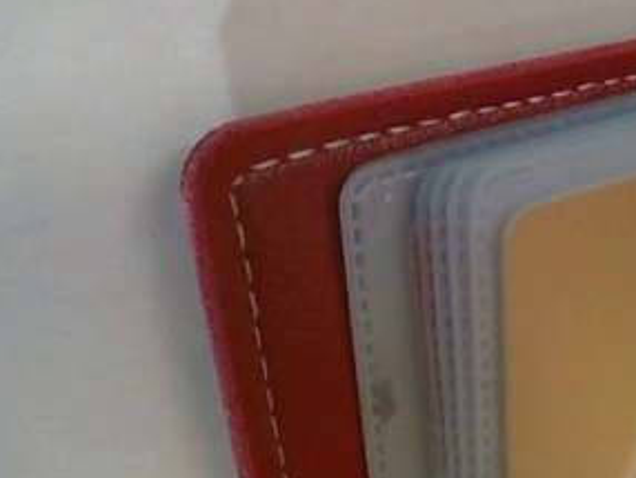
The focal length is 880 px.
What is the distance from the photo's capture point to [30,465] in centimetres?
7.2

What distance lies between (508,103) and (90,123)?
0.114ft

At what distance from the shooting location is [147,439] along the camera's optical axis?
76mm

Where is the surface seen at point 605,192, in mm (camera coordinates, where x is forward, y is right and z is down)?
(77, 26, -4)

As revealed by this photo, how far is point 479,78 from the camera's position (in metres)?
0.08

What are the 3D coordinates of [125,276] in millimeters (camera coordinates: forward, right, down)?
(71, -15, 3)

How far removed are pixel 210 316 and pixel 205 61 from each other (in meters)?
0.02

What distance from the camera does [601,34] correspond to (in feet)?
0.27

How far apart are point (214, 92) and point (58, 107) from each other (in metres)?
0.01

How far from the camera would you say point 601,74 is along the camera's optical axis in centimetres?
8.1

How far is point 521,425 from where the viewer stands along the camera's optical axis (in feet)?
0.27

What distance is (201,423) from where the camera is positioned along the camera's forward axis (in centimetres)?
7.8

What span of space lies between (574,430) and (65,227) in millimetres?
51

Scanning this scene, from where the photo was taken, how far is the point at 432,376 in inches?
3.07

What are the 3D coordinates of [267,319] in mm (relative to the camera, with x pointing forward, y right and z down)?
(70, -4, 6)

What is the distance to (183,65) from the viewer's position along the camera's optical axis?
6.8 centimetres

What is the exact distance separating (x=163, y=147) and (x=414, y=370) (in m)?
0.03
